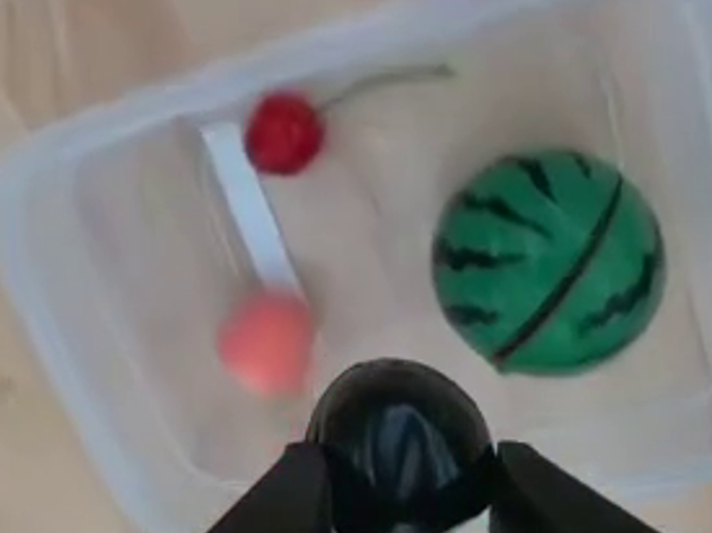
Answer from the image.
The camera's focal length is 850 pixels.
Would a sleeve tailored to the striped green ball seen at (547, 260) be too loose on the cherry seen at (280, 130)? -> Yes
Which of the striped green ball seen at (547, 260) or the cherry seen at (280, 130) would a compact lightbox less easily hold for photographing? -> The striped green ball
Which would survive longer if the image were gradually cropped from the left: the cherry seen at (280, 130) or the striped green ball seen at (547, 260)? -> The striped green ball
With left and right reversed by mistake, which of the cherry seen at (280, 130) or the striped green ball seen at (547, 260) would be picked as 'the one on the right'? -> The cherry
